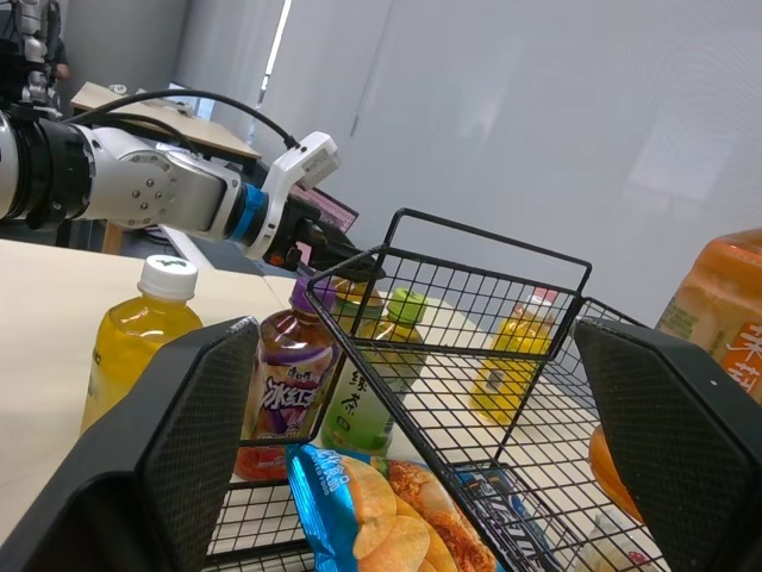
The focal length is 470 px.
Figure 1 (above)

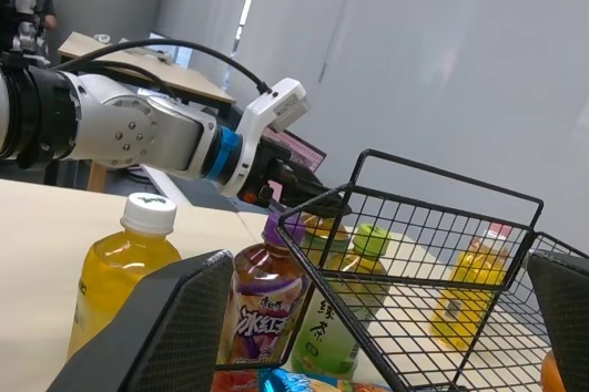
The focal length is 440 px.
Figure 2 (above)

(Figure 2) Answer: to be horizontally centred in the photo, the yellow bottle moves right.
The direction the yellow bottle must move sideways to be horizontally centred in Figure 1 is right.
